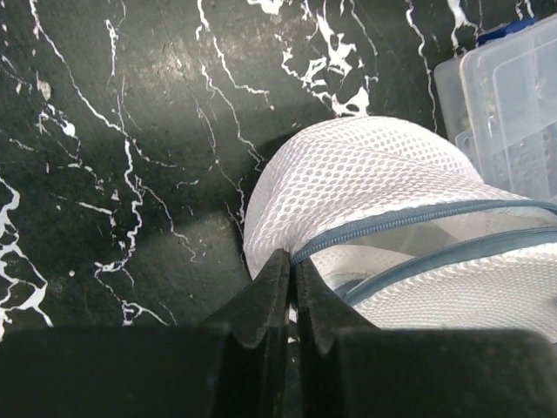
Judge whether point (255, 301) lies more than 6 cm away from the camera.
yes

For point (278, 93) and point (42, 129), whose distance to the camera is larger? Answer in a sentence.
Seen from the camera, of point (278, 93) and point (42, 129) the further one is point (278, 93).

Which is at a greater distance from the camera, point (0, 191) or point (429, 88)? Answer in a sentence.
Seen from the camera, of point (0, 191) and point (429, 88) the further one is point (429, 88).

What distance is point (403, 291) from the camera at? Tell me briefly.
Point (403, 291) has a depth from the camera of 15.0 cm.

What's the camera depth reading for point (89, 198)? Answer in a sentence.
The distance between the camera and point (89, 198) comes out to 21.6 cm.

